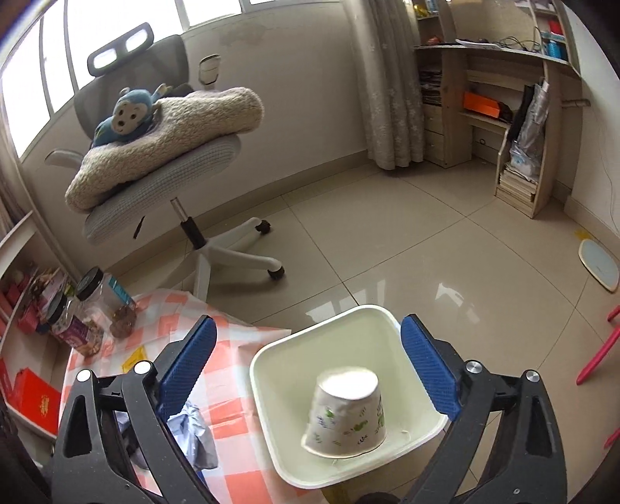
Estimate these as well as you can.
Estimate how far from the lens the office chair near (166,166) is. 427 mm
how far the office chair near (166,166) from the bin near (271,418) 512 mm
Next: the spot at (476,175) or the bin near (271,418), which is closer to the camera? the bin near (271,418)
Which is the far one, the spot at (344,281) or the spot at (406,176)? the spot at (406,176)
